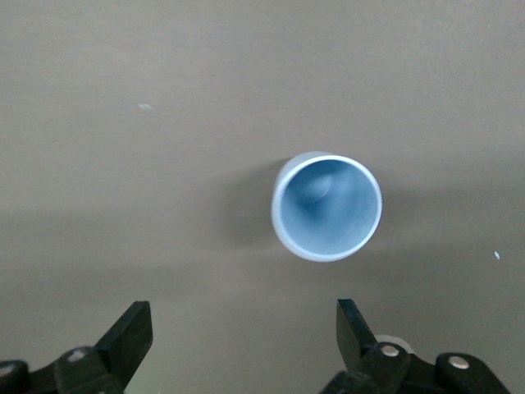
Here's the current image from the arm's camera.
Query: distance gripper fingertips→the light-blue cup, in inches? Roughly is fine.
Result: 7
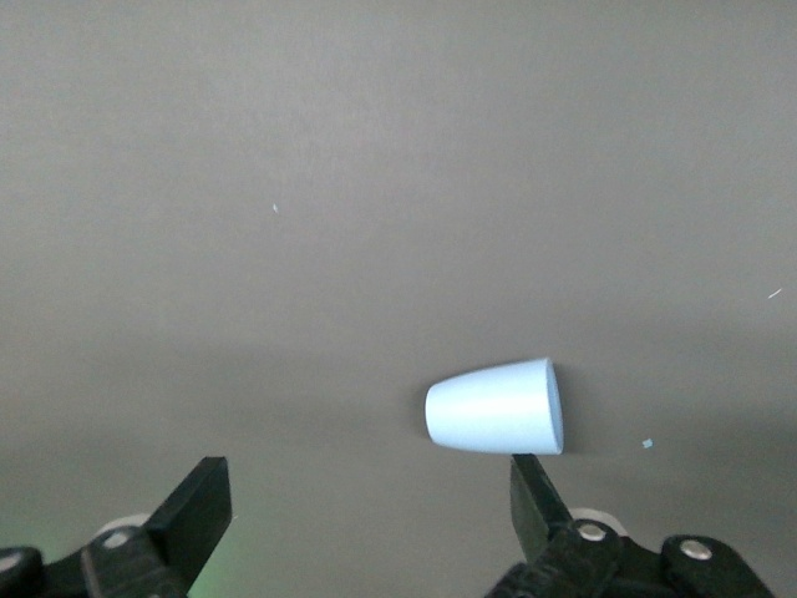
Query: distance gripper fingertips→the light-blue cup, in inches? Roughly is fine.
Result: 9
